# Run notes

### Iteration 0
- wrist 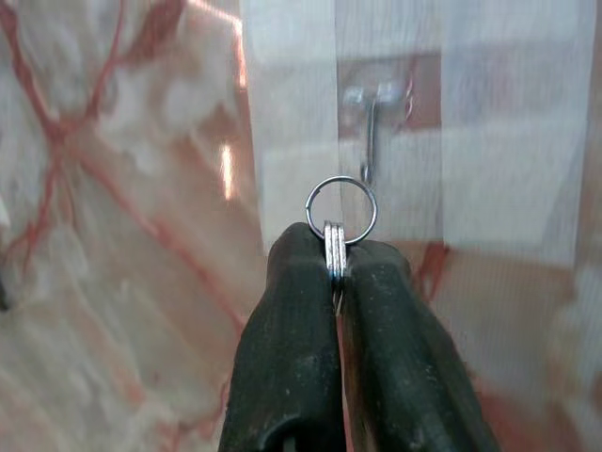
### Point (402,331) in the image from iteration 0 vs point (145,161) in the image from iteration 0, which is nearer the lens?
point (402,331) in the image from iteration 0

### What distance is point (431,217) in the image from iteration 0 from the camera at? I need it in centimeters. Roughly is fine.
~11 centimetres


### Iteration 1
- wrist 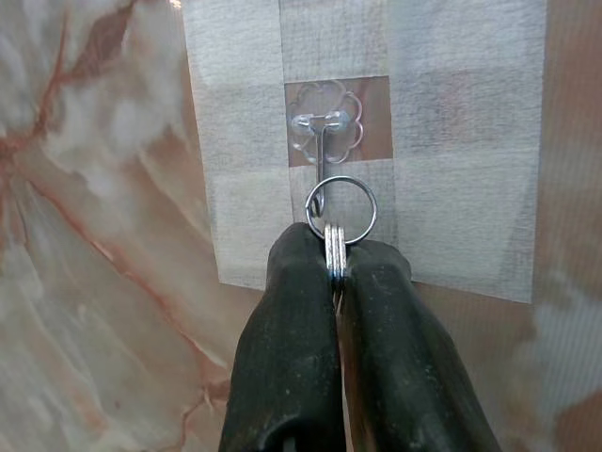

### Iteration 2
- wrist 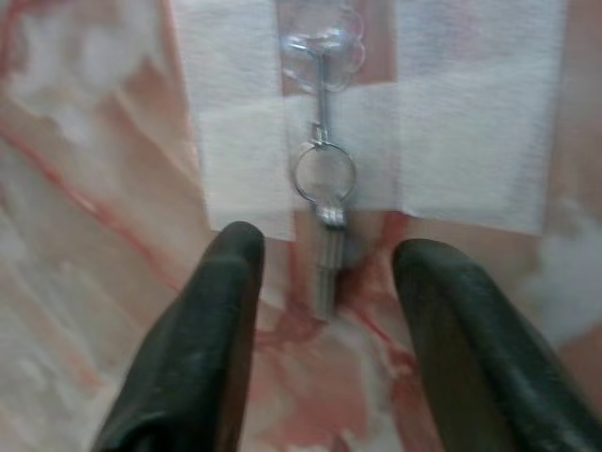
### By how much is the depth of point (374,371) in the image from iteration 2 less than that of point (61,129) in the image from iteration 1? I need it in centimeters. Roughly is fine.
3 centimetres

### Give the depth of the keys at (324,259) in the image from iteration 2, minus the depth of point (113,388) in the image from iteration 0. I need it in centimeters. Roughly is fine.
-10 centimetres

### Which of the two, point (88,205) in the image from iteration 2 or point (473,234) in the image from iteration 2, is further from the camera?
point (88,205) in the image from iteration 2

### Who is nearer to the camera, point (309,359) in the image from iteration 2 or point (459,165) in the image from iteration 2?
point (459,165) in the image from iteration 2

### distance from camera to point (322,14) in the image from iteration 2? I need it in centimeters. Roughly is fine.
~9 centimetres

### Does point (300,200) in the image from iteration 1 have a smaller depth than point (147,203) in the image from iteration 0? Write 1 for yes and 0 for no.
1

